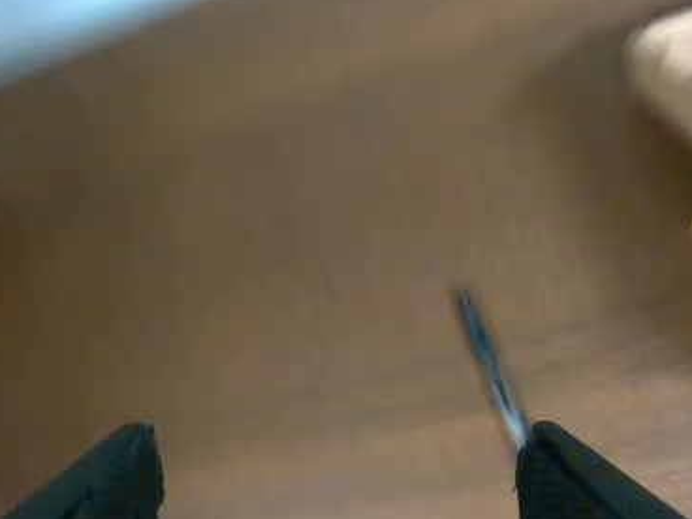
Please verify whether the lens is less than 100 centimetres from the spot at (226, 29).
Yes.
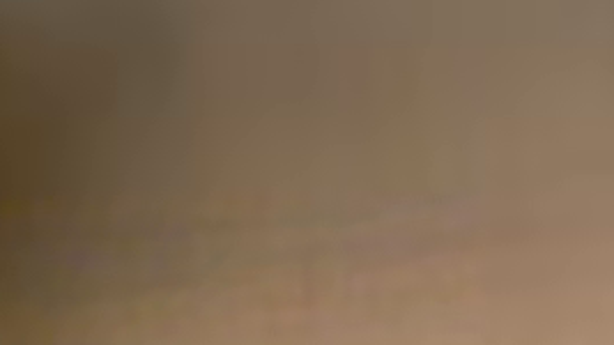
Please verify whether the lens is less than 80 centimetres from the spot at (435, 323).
Yes.
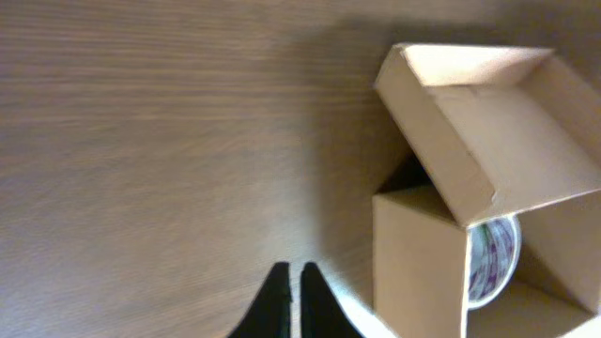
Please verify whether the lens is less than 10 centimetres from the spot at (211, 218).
No.
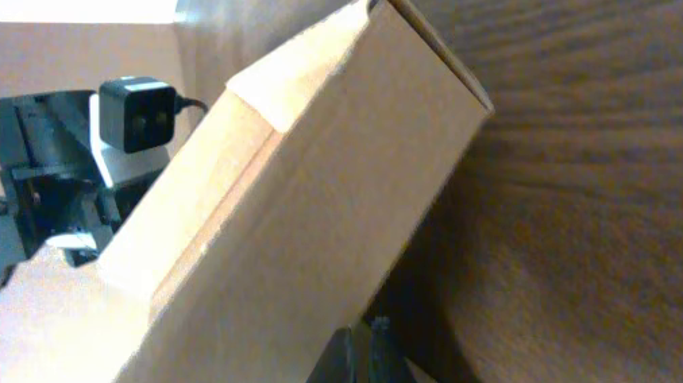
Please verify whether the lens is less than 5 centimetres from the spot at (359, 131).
No.
